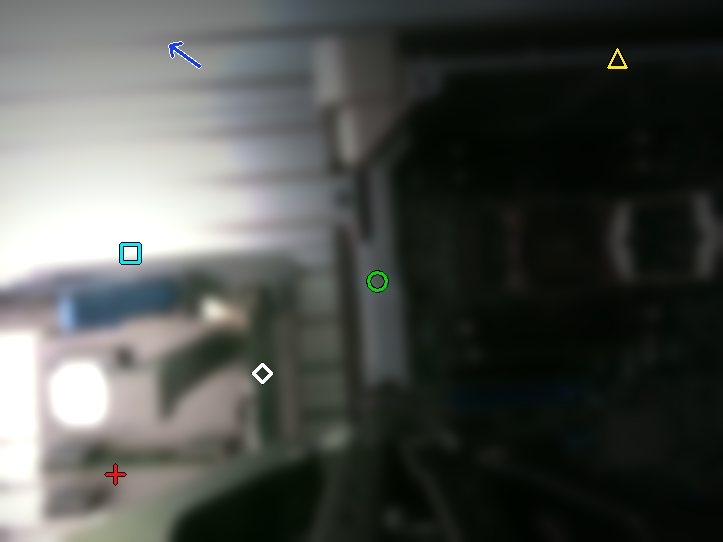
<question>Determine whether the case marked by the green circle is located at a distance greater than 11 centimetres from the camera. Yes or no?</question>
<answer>Yes</answer>
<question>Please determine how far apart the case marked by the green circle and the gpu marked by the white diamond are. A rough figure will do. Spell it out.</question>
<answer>Fourteen centimetres</answer>
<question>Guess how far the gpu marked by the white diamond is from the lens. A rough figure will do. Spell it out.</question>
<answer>Thirty-one centimetres</answer>
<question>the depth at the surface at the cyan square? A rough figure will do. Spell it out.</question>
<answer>Thirty-seven centimetres</answer>
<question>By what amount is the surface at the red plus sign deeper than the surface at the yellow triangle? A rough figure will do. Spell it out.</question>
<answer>Sixteen centimetres</answer>
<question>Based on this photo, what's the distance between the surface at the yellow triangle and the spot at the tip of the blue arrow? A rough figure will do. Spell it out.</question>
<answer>Thirty-three centimetres</answer>
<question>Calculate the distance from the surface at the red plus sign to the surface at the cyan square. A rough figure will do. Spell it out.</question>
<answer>Eighteen centimetres</answer>
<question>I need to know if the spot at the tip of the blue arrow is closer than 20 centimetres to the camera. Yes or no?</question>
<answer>No</answer>
